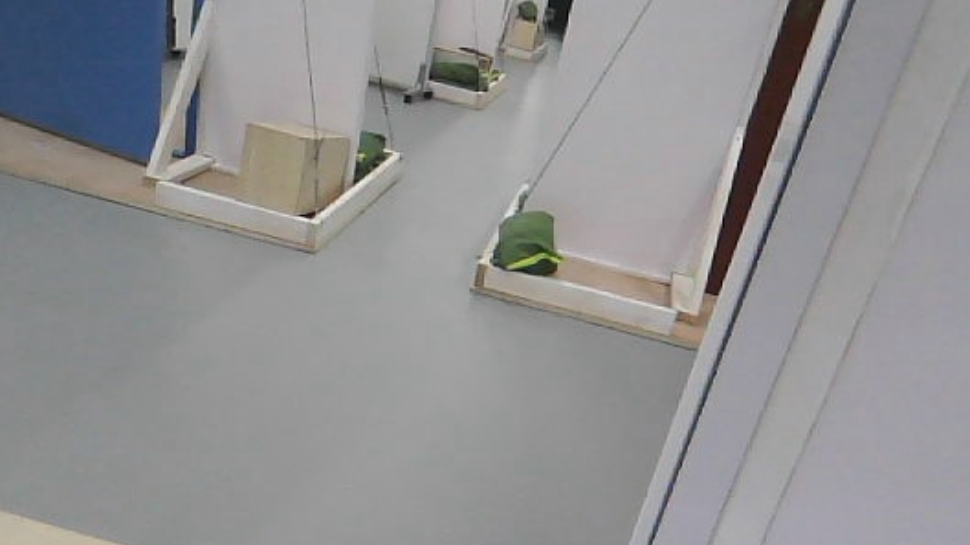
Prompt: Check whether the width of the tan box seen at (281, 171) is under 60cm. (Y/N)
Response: Y.

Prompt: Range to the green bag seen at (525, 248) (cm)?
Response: Approximately 285.7cm.

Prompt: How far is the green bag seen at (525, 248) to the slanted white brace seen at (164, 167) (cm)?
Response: Approximately 129.8cm.

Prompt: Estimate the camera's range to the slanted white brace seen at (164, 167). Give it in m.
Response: Approximately 3.148m.

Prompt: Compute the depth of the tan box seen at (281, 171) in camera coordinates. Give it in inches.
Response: Approximately 113.5in.

